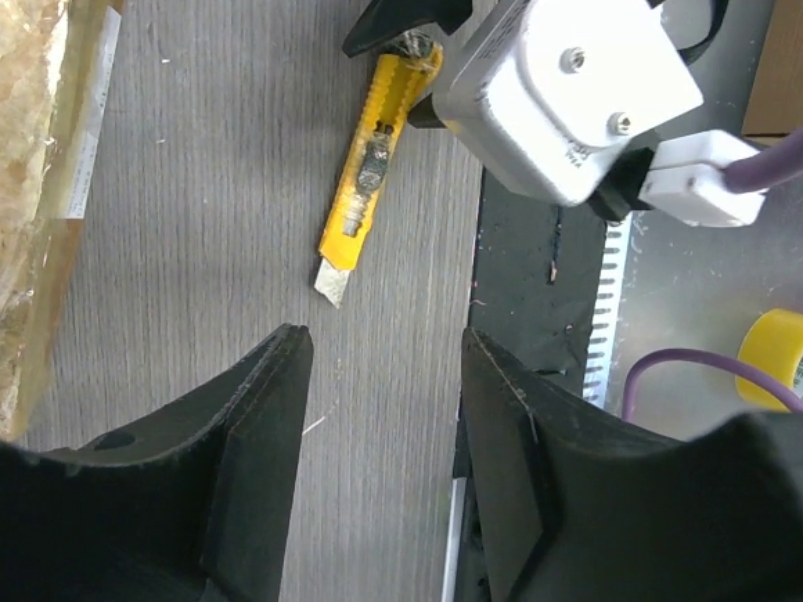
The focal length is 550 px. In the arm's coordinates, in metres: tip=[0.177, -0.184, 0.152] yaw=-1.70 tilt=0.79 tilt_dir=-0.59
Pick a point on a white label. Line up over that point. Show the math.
White label: pixel (94, 107)
Going straight down, the gripper lands at: (272, 260)
Error right in the image ≈ -0.071 m
Error up in the image ≈ 0.066 m
Image right, in the arm's axes = (cos(yaw), sin(yaw)) = (cos(-1.70), sin(-1.70)) = (-0.129, -0.992)
Image up, in the arm's axes = (-sin(yaw), cos(yaw)) = (0.992, -0.129)
Move = error right × image right + error up × image up = -0.071 × (-0.129, -0.992) + 0.066 × (0.992, -0.129) = (0.075, 0.062) m
Goal = tip + move = (0.177, -0.184) + (0.075, 0.062) = (0.252, -0.122) m
Distance to move = √(0.075² + 0.062²) = 0.097 m
Lined up already (within 0.02 m)? 0.097 ≥ 0.02, so no
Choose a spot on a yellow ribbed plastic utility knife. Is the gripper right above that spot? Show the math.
Yellow ribbed plastic utility knife: pixel (409, 65)
Going straight down, the gripper lands at: (272, 260)
Error right in the image ≈ 0.070 m
Error up in the image ≈ 0.097 m
Image right, in the arm's axes = (cos(yaw), sin(yaw)) = (cos(-1.70), sin(-1.70)) = (-0.129, -0.992)
Image up, in the arm's axes = (-sin(yaw), cos(yaw)) = (0.992, -0.129)
Move = error right × image right + error up × image up = 0.070 × (-0.129, -0.992) + 0.097 × (0.992, -0.129) = (0.087, -0.082) m
Goal = tip + move = (0.177, -0.184) + (0.087, -0.082) = (0.264, -0.266) m
Distance to move = √(0.087² + (-0.082)²) = 0.120 m
Lined up (within 0.02 m)? 0.120 ≥ 0.02, so no
